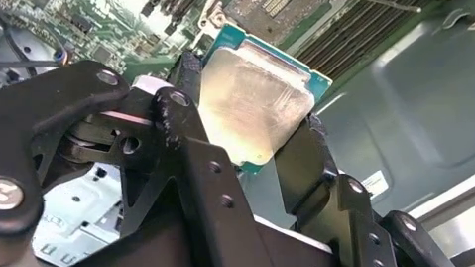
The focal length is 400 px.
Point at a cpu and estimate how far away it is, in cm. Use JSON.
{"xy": [252, 104], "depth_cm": 14.3}
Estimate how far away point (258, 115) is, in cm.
14.5
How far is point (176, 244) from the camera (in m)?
0.072
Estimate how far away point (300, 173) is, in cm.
13.6
